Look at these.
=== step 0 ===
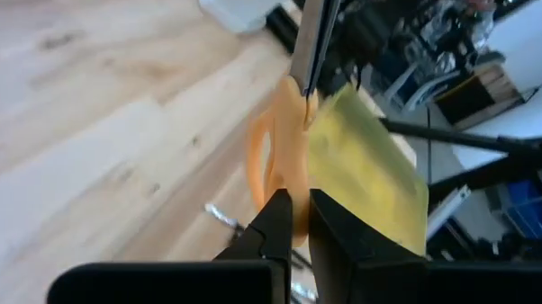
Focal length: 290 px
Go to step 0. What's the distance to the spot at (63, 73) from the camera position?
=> 0.270 metres
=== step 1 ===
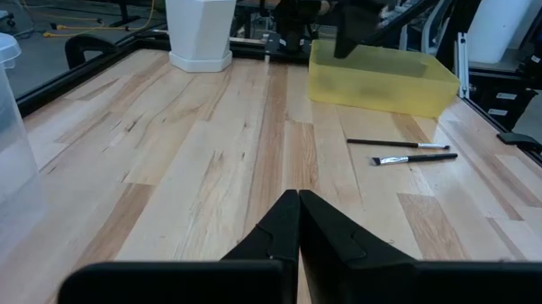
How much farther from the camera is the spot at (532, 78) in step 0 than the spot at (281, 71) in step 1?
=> 2.679 metres
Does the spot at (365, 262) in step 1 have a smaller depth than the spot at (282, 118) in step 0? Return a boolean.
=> True
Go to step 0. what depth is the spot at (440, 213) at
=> 0.574 metres
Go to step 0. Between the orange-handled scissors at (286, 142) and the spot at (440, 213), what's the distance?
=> 0.589 metres
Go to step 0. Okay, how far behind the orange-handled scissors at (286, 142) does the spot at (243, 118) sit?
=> 0.294 metres
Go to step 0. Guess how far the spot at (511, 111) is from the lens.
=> 3.485 metres
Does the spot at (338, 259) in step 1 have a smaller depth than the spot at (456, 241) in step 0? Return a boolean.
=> True
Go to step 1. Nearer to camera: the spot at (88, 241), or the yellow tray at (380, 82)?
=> The spot at (88, 241)
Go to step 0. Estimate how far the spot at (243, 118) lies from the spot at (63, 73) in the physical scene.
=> 0.202 metres
